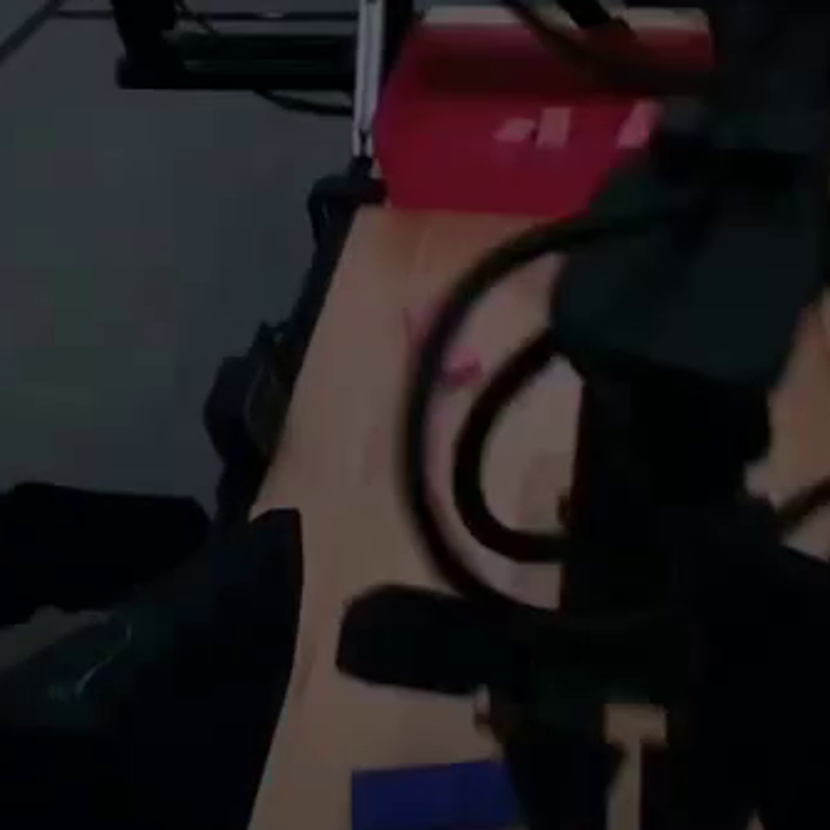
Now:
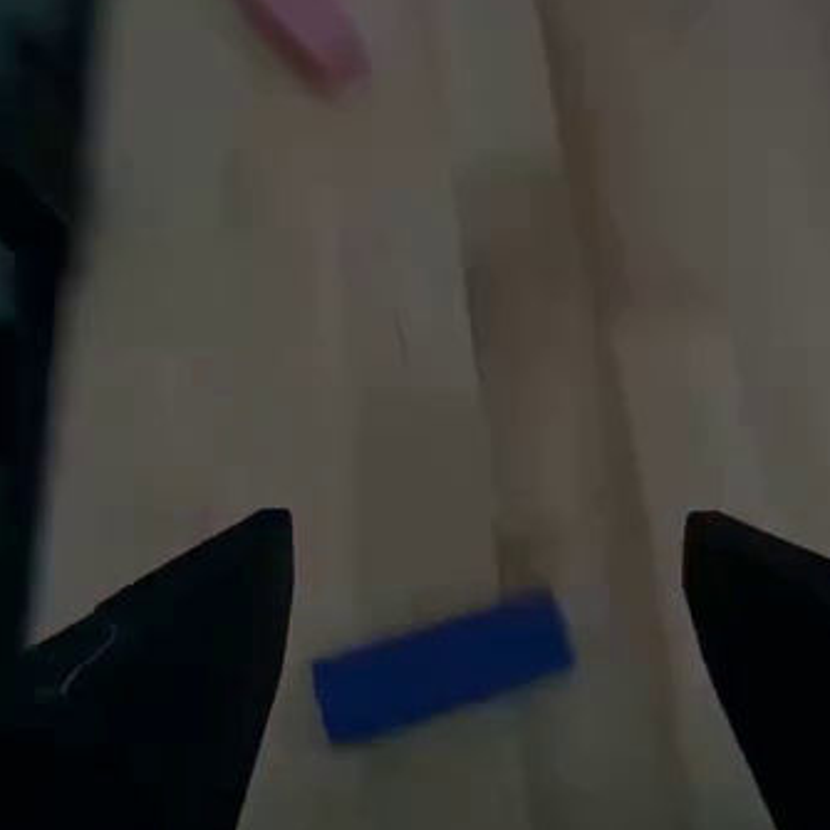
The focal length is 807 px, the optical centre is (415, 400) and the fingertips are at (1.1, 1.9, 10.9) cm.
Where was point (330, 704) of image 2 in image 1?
[357, 801]
